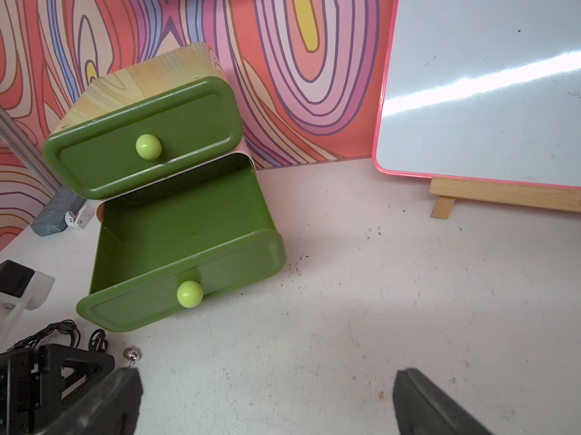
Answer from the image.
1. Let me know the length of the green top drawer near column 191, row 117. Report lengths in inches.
Roughly 7.9 inches at its longest.
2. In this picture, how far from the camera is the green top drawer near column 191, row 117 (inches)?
Somewhere near 11.1 inches.
